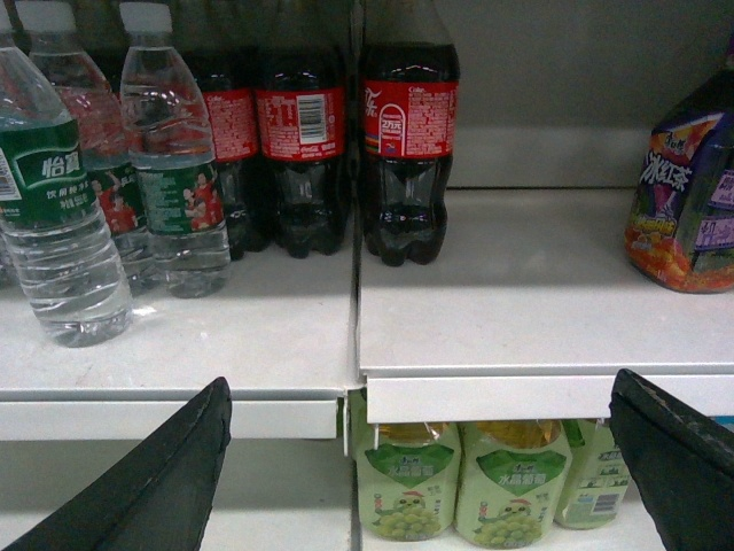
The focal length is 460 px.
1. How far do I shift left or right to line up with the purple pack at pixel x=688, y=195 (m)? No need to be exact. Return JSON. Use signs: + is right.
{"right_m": 0.23}
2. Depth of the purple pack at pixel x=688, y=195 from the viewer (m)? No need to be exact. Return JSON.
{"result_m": 0.36}
